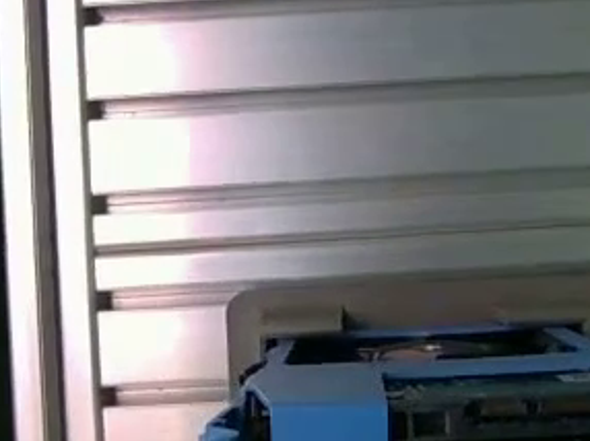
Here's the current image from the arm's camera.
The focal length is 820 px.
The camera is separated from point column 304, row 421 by 18 centimeters.
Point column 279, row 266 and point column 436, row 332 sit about 7 centimeters from each other.
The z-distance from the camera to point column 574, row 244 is 33 centimeters.
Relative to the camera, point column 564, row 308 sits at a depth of 31 centimeters.
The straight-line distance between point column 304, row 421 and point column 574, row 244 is 19 centimeters.
